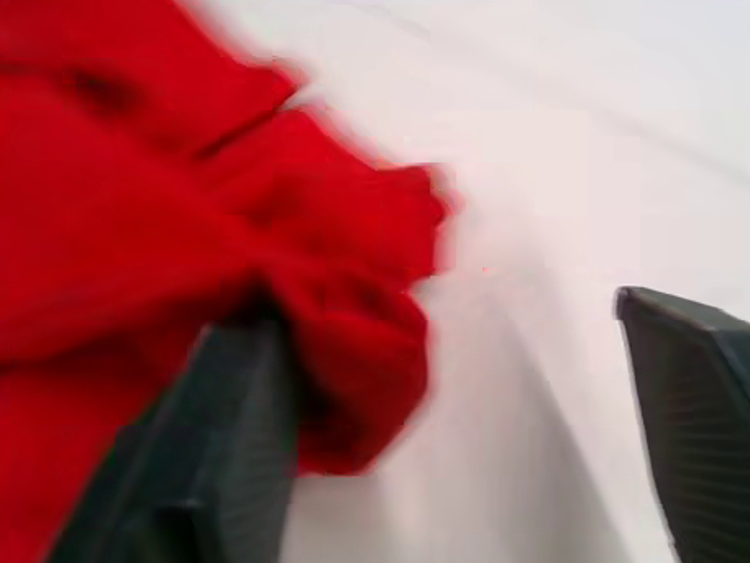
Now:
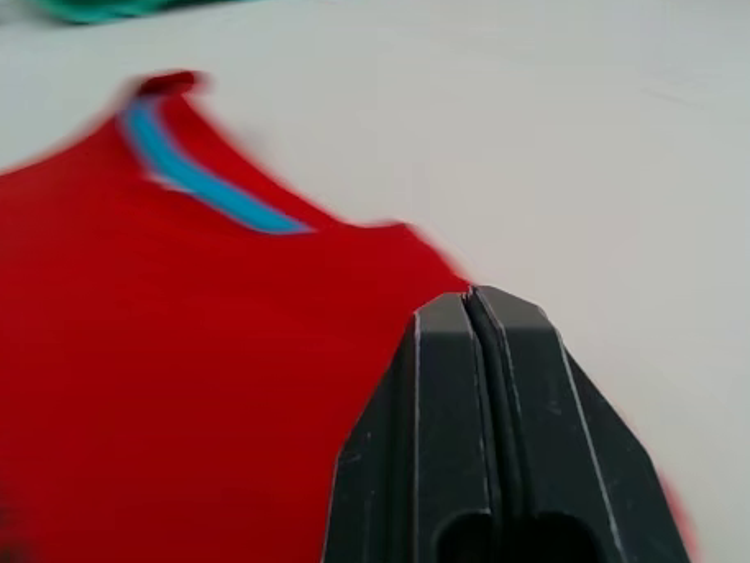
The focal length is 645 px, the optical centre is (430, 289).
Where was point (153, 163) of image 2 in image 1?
out of view
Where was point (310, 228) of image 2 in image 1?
out of view
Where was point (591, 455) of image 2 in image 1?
on the gripper
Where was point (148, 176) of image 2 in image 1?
out of view
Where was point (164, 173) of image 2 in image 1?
out of view
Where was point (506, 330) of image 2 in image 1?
on the gripper
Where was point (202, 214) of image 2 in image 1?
out of view
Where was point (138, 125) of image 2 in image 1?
out of view
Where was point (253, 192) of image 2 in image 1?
out of view
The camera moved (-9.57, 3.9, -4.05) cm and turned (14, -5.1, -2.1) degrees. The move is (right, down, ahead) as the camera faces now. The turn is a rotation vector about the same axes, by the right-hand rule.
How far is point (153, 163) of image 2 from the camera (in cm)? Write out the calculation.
Same point in image 1: out of view, so can't triangulate
Depth by eye ~ 21.1 cm
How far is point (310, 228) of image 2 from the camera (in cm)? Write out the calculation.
Same point in image 1: out of view, so can't triangulate
Depth by eye ~ 18.6 cm
